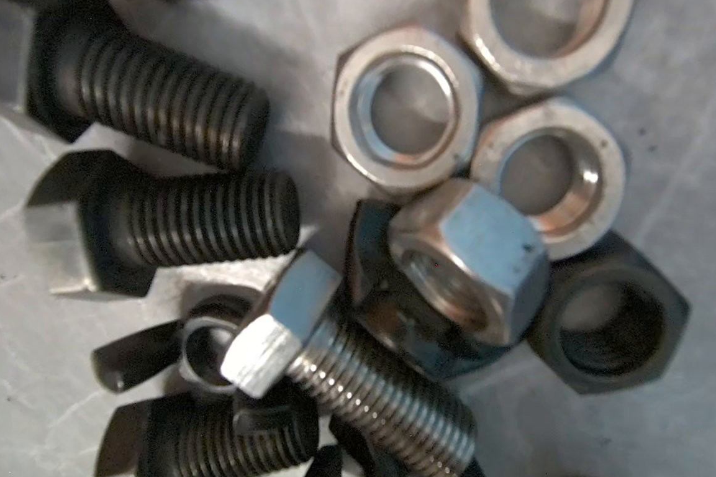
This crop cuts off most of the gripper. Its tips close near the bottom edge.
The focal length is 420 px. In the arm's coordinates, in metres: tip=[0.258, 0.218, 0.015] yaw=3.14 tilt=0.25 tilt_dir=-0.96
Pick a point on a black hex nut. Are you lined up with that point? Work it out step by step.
Black hex nut: at (395, 313)
Where the gripper would land: (387, 465)
Error right in the image ≈ 0.003 m
Error up in the image ≈ 0.042 m
Image right, in the arm's axes = (cos(yaw), sin(yaw)) = (cos(3.14), sin(3.14)) = (-1.000, 0.002)
Image up, in the arm's axes = (-sin(yaw), cos(yaw)) = (-0.002, -1.000)
Move = error right × image right + error up × image up = 0.003 × (-1.000, 0.002) + 0.042 × (-0.002, -1.000) = (-0.003, -0.042) m
New position = tip + move = (0.258, 0.218) + (-0.003, -0.042) = (0.255, 0.176) m
Distance to move = √((-0.003)² + (-0.042)²) = 0.042 m
Lined up (within 0.02 m)? 0.042 ≥ 0.02, so no
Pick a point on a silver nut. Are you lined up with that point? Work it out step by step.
Silver nut: at (465, 246)
Where the gripper would land: (387, 465)
Error right in the image ≈ 0.014 m
Error up in the image ≈ 0.056 m
Image right, in the arm's axes = (cos(yaw), sin(yaw)) = (cos(3.14), sin(3.14)) = (-1.000, 0.002)
Image up, in the arm's axes = (-sin(yaw), cos(yaw)) = (-0.002, -1.000)
Move = error right × image right + error up × image up = 0.014 × (-1.000, 0.002) + 0.056 × (-0.002, -1.000) = (-0.014, -0.056) m
New position = tip + move = (0.258, 0.218) + (-0.014, -0.056) = (0.244, 0.162) m
Distance to move = √((-0.014)² + (-0.056)²) = 0.058 m
Lined up (within 0.02 m)? 0.058 ≥ 0.02, so no
